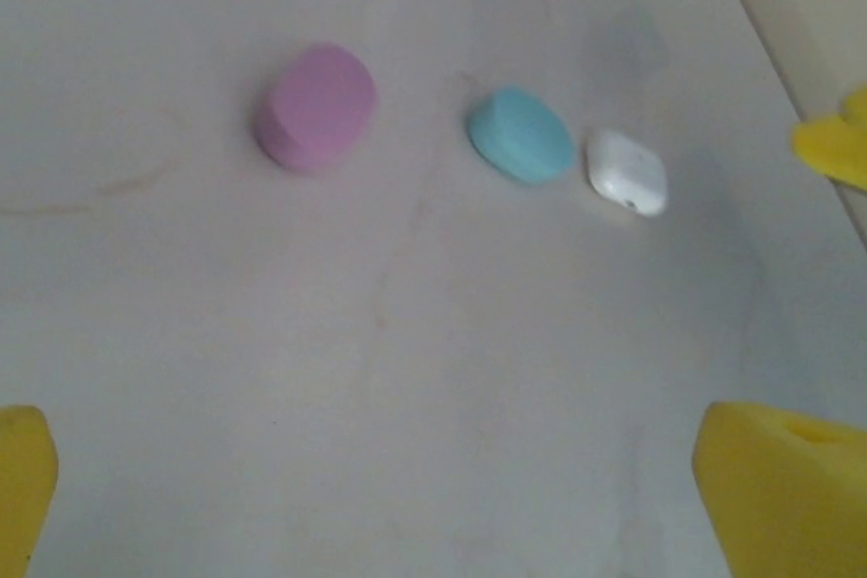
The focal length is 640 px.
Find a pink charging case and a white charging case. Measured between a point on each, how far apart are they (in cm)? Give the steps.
Pink charging case: pixel (320, 106), depth ~ 26.4 cm
White charging case: pixel (624, 171), depth ~ 37.7 cm
Gap across the image ~ 17.4 cm
Depth gap = 37.7 - 26.4 = 11.3 cm
Total distance = sqrt(gap across the image**2 + depth gap**2) = sqrt(17.4**2 + 11.3**2) = 20.7 cm
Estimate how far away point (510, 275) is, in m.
0.322
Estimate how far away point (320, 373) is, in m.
0.246
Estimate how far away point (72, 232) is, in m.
0.217
